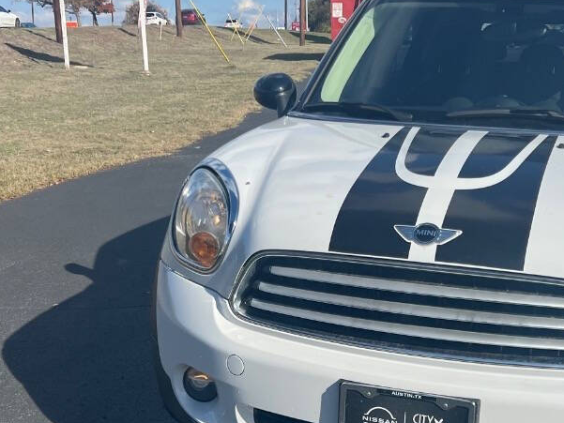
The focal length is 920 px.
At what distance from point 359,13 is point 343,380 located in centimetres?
238

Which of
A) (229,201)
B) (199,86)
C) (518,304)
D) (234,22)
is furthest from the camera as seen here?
(234,22)

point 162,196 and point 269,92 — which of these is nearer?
point 269,92

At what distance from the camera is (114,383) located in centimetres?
401

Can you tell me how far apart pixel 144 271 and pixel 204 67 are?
23.9 m

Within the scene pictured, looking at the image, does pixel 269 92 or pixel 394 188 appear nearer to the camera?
pixel 394 188

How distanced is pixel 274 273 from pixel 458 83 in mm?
1506

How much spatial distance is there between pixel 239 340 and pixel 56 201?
5.76m

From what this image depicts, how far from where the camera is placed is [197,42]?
139 feet

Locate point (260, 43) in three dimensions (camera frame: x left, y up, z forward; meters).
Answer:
(1.06, 8.55, 48.52)

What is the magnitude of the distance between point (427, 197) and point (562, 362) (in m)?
0.61

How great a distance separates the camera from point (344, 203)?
2.69 metres

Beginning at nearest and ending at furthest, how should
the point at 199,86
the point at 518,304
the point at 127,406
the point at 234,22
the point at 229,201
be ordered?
the point at 518,304 < the point at 229,201 < the point at 127,406 < the point at 199,86 < the point at 234,22

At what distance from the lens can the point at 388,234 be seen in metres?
2.54

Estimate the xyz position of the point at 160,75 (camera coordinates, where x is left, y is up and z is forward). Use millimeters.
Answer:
(3258, 3659, 25808)

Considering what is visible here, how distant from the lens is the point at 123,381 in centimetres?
402

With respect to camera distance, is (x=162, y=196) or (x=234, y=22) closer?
(x=162, y=196)

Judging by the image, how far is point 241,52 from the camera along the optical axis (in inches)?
1522

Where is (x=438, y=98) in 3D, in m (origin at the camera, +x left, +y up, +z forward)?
(-0.63, 0.45, 3.70)

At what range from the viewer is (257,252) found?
8.74 ft

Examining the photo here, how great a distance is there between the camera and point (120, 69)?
27.3m

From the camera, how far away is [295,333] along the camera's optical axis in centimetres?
257

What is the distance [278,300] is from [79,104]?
15.3 metres
